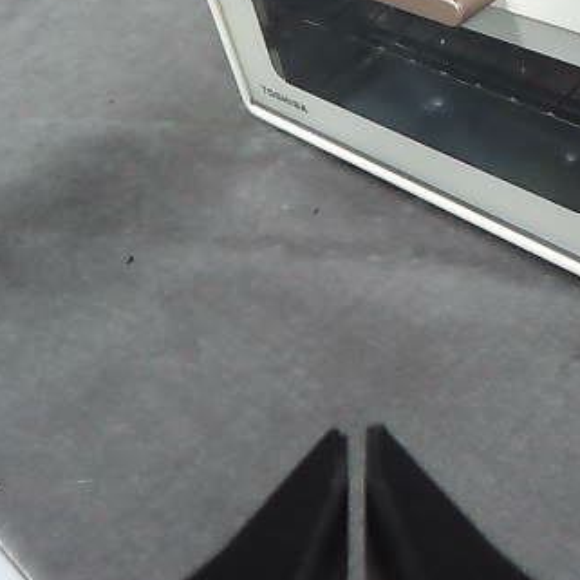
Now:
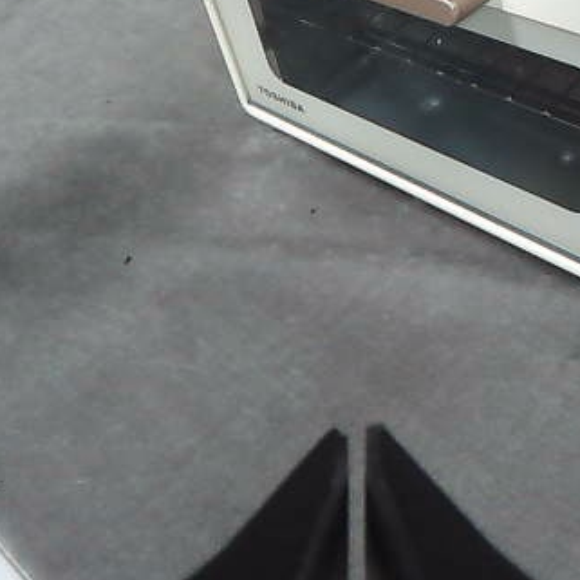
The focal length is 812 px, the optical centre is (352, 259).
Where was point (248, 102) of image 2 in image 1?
[251, 101]
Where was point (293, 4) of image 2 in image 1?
[296, 4]
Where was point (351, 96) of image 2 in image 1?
[354, 96]
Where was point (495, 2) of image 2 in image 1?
[500, 3]
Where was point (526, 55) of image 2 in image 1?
[530, 55]
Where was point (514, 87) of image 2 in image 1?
[517, 88]
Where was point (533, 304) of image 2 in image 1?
[536, 305]
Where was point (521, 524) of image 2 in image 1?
[524, 525]
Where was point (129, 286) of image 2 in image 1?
[131, 286]
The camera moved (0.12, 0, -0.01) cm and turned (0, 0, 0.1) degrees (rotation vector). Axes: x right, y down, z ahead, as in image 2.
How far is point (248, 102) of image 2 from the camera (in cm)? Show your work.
Match in image 1: (251, 101)
Lens distortion: small
Without the rotation = (251, 101) rotated by (0, 0, -0.1) degrees = (251, 101)
Parallax in x = 251 - 248 = 3 px, too small to triangulate
Depth ~ 56.3 cm
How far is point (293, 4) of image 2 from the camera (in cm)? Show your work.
Match in image 1: (296, 4)
Lens distortion: small
Without the rotation = (296, 4) rotated by (0, 0, -0.1) degrees = (296, 4)
Parallax in x = 296 - 293 = 3 px, too small to triangulate
Depth ~ 44.4 cm
